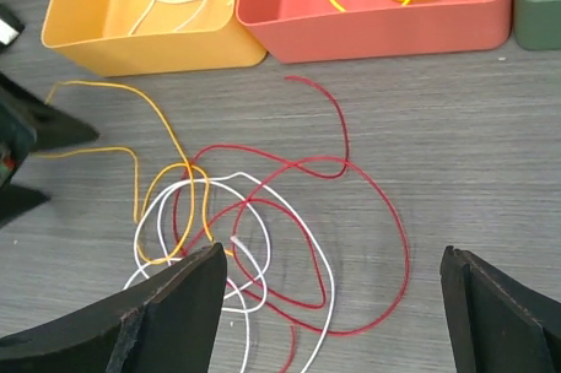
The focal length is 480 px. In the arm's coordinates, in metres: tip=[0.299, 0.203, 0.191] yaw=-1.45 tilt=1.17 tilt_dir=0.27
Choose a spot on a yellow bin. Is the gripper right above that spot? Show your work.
Yellow bin: at (100, 0)
Going straight down, the gripper lands at: (430, 303)
Offset right in the picture ≈ -0.287 m
Offset up in the picture ≈ 0.279 m
Picture right, in the arm's axes = (cos(yaw), sin(yaw)) = (cos(-1.45), sin(-1.45)) = (0.121, -0.993)
Picture up, in the arm's axes = (-sin(yaw), cos(yaw)) = (0.993, 0.121)
Move = offset right × picture right + offset up × picture up = -0.287 × (0.121, -0.993) + 0.279 × (0.993, 0.121) = (0.242, 0.319) m
Target = tip + move = (0.299, 0.203) + (0.242, 0.319) = (0.541, 0.522) m
Distance to move = √(0.242² + 0.319²) = 0.400 m
Lined up (within 0.02 m)? 0.400 ≥ 0.02, so no
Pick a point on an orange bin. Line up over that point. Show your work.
Orange bin: at (285, 6)
Going straight down, the gripper lands at: (430, 303)
Offset right in the picture ≈ -0.104 m
Offset up in the picture ≈ 0.238 m
Picture right, in the arm's axes = (cos(yaw), sin(yaw)) = (cos(-1.45), sin(-1.45)) = (0.121, -0.993)
Picture up, in the arm's axes = (-sin(yaw), cos(yaw)) = (0.993, 0.121)
Move = offset right × picture right + offset up × picture up = -0.104 × (0.121, -0.993) + 0.238 × (0.993, 0.121) = (0.224, 0.132) m
Target = tip + move = (0.299, 0.203) + (0.224, 0.132) = (0.523, 0.335) m
Distance to move = √(0.224² + 0.132²) = 0.260 m
Lined up before moving (within 0.02 m)? 0.260 ≥ 0.02, so no
